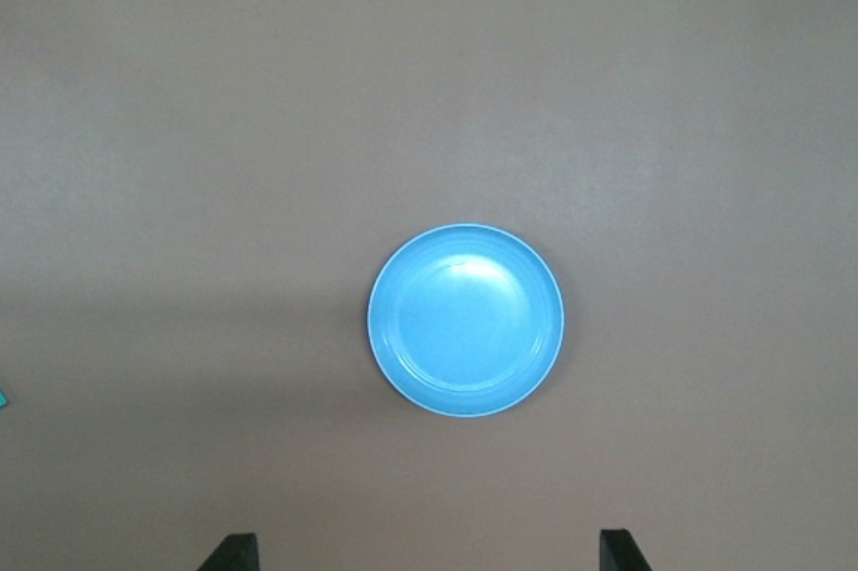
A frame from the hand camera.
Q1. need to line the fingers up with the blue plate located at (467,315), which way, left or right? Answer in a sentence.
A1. To reach the blue plate located at (467,315), the hand has to go right.

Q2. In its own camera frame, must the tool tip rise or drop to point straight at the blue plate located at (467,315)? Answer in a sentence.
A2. Judging by the wrist camera, the tool tip reaches alignment with the blue plate located at (467,315) by moving up.

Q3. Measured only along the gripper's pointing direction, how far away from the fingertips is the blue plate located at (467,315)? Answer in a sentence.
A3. Counting only the direction the gripper points, the blue plate located at (467,315) is ahead of the jaw tips by 440 mm.

